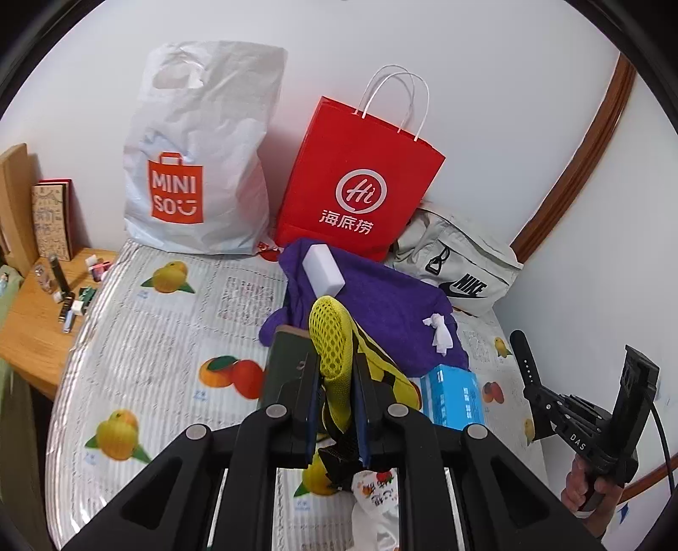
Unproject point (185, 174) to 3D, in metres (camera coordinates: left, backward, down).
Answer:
(0.180, -0.252, -0.145)

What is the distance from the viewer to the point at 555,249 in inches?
22.97

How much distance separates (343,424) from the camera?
0.339 feet

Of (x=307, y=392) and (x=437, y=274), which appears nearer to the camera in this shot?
(x=307, y=392)

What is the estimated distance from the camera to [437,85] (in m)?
0.355

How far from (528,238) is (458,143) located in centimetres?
42.7

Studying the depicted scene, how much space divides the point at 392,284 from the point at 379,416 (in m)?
0.469

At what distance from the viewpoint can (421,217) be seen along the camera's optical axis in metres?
0.498

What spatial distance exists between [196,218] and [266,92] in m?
0.187

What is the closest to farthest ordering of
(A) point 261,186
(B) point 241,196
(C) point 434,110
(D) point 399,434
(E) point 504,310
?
(D) point 399,434
(B) point 241,196
(A) point 261,186
(C) point 434,110
(E) point 504,310

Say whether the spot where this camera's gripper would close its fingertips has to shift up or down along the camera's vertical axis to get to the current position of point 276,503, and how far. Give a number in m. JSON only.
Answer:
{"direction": "down", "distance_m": 0.195}

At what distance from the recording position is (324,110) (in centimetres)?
29.9

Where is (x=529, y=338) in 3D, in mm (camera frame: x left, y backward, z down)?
(-616, -647, 139)

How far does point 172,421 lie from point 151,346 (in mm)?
100

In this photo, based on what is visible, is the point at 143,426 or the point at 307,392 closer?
the point at 307,392

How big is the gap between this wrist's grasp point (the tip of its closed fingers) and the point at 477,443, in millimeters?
85

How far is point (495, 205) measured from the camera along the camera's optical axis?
595 mm

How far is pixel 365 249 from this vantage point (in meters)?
0.506

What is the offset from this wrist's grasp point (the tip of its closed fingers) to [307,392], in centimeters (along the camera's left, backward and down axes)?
(0.9, 4.8, -0.2)

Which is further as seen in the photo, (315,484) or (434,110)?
(434,110)

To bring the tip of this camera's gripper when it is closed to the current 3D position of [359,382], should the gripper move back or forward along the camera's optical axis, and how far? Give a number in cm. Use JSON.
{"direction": "back", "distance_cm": 3.9}

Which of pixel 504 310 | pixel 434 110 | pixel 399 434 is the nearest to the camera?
pixel 399 434

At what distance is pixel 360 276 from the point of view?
1.659ft

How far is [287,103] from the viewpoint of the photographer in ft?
1.211

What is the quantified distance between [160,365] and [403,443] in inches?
12.21

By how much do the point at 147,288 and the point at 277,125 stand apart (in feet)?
1.170

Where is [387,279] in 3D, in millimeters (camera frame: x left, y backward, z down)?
(-106, -520, -30)
